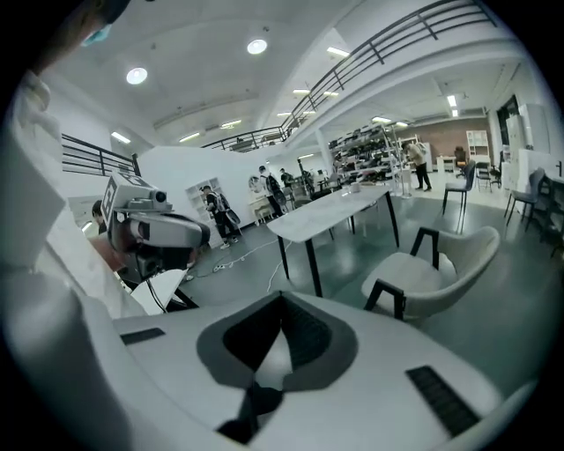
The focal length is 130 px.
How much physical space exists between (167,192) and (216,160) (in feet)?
5.589

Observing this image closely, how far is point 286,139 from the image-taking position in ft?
15.842

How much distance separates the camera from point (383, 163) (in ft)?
8.246

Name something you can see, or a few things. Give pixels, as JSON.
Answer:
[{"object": "chair", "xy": [432, 273]}]

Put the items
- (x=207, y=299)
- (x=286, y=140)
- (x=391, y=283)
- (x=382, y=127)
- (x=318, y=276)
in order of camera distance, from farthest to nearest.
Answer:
(x=286, y=140) → (x=382, y=127) → (x=207, y=299) → (x=318, y=276) → (x=391, y=283)

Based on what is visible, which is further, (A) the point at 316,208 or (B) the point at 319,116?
(B) the point at 319,116

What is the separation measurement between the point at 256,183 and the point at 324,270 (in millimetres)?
3454

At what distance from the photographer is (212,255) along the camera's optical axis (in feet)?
9.606

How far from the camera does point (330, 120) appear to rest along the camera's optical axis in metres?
2.990

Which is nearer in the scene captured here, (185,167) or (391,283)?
(391,283)

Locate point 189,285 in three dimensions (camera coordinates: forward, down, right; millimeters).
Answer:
(1980, 1068, -1688)

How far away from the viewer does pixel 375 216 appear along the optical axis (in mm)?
2064

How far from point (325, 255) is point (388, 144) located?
2.816 meters

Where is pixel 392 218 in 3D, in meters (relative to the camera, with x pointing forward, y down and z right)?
(1.140, -0.088, 1.119)

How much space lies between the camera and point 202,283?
6.404 ft

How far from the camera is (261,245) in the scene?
262.6 centimetres

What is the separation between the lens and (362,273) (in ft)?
3.829

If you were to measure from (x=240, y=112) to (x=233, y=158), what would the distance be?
412.5cm
